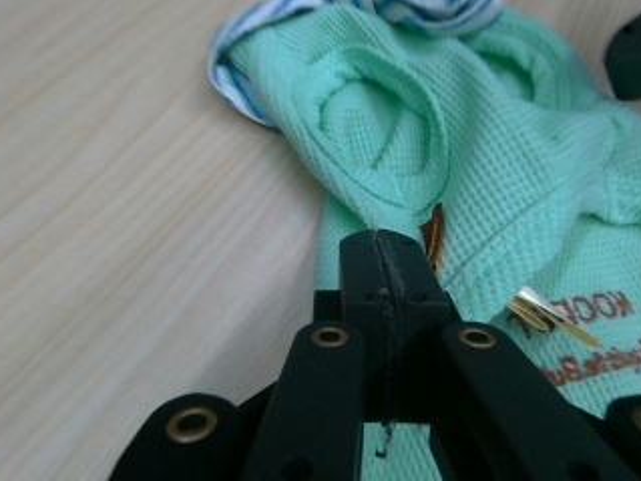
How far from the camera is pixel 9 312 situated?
0.469 ft

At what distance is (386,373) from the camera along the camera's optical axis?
0.080 meters

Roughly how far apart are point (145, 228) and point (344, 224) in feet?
0.233

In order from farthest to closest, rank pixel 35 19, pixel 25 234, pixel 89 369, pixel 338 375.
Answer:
pixel 35 19 → pixel 25 234 → pixel 89 369 → pixel 338 375

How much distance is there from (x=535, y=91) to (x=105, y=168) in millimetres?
174

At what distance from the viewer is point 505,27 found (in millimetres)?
180

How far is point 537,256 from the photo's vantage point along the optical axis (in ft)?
0.388

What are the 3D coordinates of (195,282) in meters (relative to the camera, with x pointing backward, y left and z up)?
(-0.149, 0.042, -0.014)

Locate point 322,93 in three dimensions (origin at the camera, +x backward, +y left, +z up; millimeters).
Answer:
(-172, -1, 58)

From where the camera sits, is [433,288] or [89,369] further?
[89,369]

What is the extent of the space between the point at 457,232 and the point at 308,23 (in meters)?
0.107

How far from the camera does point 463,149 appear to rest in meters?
0.144

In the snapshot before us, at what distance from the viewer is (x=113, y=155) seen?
0.567 ft

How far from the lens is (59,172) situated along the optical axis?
168 millimetres

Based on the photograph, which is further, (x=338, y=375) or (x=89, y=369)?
(x=89, y=369)

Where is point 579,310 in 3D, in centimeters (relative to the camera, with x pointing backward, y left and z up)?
(-14.6, -9.0, -2.4)

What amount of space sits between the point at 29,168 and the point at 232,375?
114mm

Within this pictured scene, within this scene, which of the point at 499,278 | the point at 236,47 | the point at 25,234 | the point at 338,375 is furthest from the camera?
the point at 236,47

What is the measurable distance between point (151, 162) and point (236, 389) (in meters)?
0.094

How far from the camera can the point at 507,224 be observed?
0.129 metres

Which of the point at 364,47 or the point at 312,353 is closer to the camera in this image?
the point at 312,353

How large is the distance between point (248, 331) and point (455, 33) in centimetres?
14.0

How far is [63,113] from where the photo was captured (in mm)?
182
